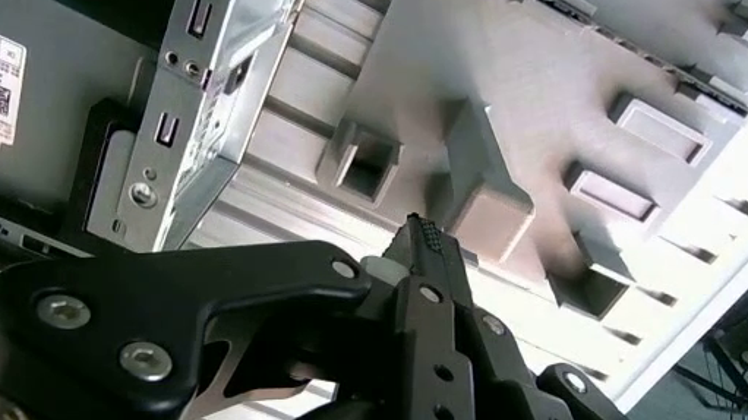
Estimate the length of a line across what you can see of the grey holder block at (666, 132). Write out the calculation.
True size ≈ 6.2 cm
Edge pixels: (615, 105), (705, 154)
Size in pixels = √((705 - 615)² + (154 - 105)²) = 102 px
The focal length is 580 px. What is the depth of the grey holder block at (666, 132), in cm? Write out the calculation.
Distance = focal length × true size / size in pixels = 580 × 6.2 / 102 = 35.3 cm
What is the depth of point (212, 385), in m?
0.098
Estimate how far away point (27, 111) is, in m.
0.201
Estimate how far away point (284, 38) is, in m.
0.325
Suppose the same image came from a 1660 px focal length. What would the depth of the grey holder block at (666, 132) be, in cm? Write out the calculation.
Distance = focal length × true size / size in pixels = 1660 × 6.2 / 102 = 100.9 cm
